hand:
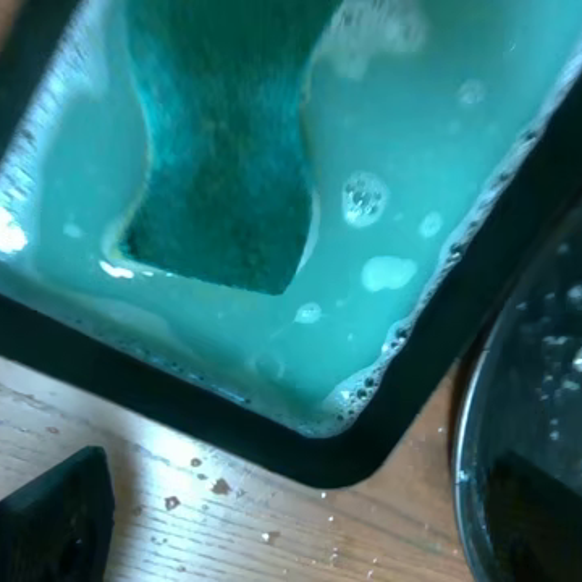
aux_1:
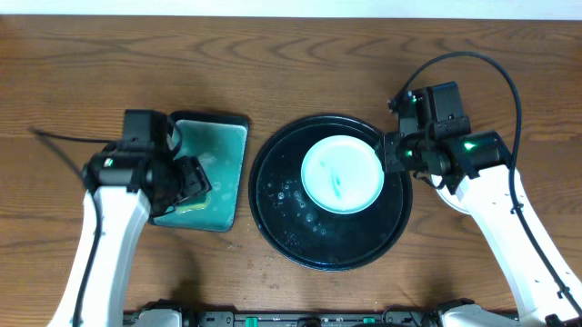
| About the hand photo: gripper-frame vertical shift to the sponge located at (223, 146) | up 0.037 m |
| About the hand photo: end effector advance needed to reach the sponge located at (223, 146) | 0.115 m |
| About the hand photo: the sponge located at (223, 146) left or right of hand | left |
